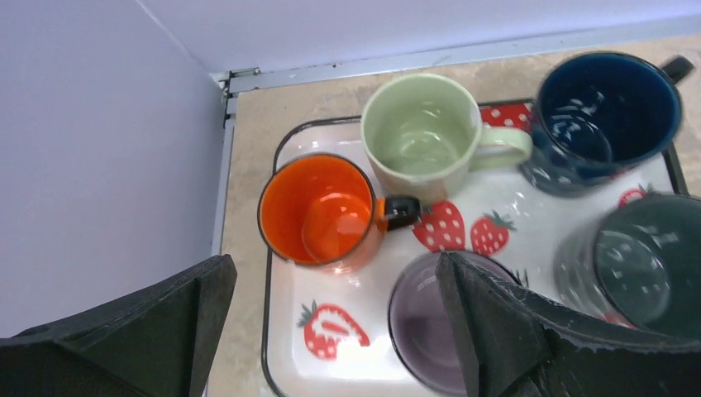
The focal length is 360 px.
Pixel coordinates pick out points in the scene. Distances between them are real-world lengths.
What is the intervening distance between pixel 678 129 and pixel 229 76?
17.53 inches

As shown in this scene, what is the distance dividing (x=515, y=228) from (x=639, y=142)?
11.0 cm

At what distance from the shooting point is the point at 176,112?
37.0 centimetres

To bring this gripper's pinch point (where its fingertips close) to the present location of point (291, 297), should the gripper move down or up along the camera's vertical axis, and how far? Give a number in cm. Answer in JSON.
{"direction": "down", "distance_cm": 6.4}

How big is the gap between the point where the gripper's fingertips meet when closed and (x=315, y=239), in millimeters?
190

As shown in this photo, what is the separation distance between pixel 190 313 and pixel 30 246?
192 mm

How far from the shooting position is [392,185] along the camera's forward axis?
0.275 m

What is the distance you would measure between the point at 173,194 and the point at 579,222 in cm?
37.7

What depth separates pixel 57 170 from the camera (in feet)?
0.798

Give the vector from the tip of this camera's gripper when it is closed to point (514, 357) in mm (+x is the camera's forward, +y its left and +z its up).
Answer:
(-64, -46, -12)

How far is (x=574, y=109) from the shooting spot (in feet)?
0.955

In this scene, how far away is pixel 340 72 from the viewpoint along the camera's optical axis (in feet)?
1.369

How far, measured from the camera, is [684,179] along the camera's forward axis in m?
0.298

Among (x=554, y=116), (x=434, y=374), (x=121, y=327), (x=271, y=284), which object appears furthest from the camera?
(x=271, y=284)

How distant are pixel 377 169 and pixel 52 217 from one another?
0.226 m

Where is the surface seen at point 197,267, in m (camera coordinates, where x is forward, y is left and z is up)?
(0.122, 0.055, -0.023)

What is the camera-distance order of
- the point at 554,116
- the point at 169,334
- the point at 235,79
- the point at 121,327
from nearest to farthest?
1. the point at 121,327
2. the point at 169,334
3. the point at 554,116
4. the point at 235,79

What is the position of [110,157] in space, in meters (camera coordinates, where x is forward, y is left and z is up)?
(0.286, 0.199, 0.036)

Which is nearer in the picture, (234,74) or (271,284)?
(271,284)

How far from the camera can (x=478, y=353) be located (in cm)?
10.8

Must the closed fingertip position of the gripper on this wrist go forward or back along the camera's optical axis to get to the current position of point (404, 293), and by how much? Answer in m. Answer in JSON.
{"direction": "forward", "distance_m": 0.083}

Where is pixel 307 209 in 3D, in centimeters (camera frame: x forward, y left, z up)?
(33.5, 4.5, -0.7)

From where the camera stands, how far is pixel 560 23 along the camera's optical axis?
0.364m

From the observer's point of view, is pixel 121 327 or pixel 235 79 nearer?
pixel 121 327

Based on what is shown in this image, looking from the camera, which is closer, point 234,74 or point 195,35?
point 195,35

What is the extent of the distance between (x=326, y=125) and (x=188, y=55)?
188 mm

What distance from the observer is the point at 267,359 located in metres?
0.306
